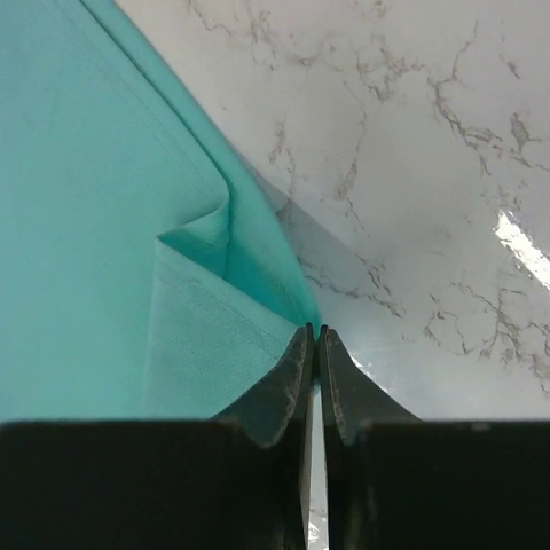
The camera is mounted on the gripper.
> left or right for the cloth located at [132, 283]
Left.
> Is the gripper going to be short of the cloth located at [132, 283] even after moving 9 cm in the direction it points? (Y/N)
N.
